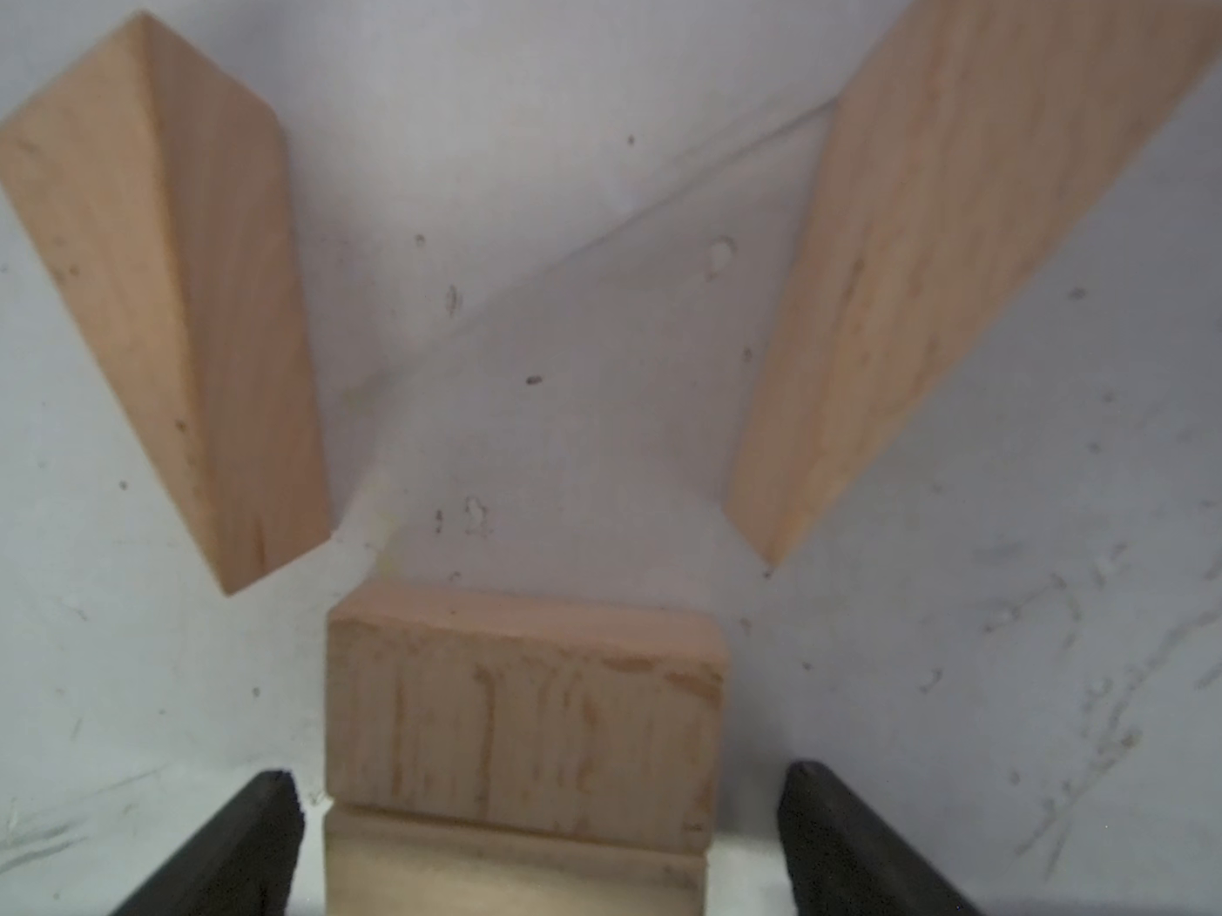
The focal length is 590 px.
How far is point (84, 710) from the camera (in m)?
0.114
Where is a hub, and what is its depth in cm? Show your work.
Pixel: (521, 715)
Edge pixels: (326, 693), (720, 738)
Size in pixels = √((720 − 326)² + (738 − 693)²) = 397 px
Actual size ≈ 5.9 cm
Depth = focal length × actual size / size in pixels = 590 × 5.9 / 397 = 8.8 cm
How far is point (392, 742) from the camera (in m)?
0.090
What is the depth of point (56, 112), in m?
0.071
